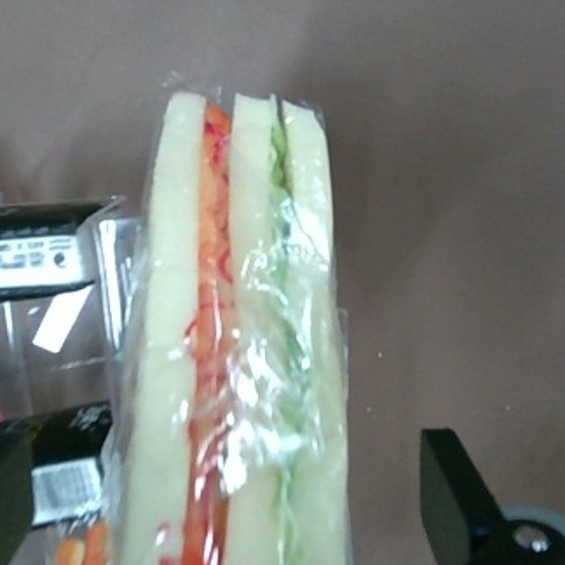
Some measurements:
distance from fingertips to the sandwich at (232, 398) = 11 millimeters
